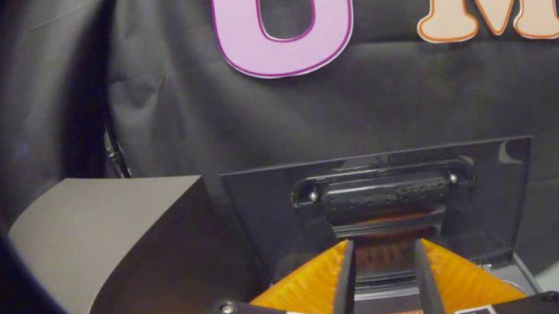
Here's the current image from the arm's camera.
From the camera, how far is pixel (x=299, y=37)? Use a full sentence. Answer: In camera coordinates, pixel (x=299, y=37) has a depth of 41.8 cm.
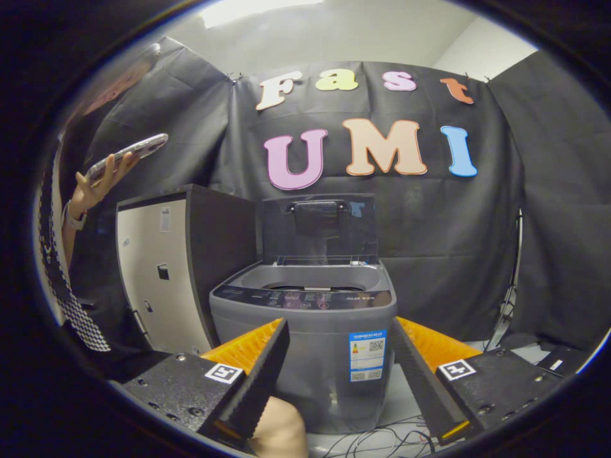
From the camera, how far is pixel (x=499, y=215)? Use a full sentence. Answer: In camera coordinates, pixel (x=499, y=215) has a depth of 65.0 cm.
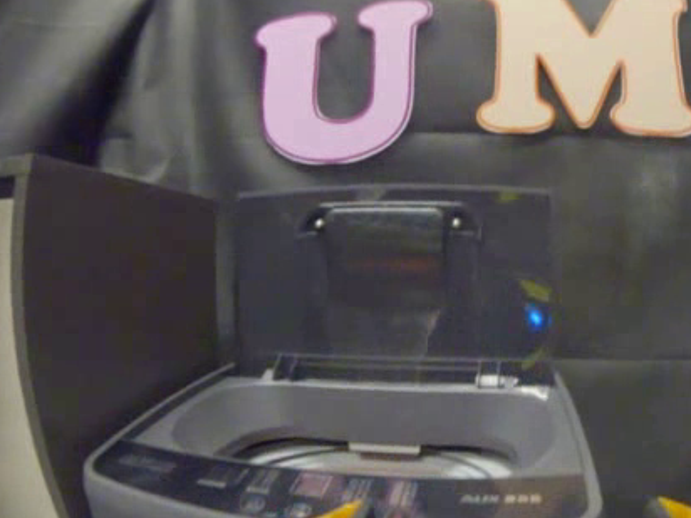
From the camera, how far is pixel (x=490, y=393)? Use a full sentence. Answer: In camera coordinates, pixel (x=490, y=393) has a depth of 53.9 cm.
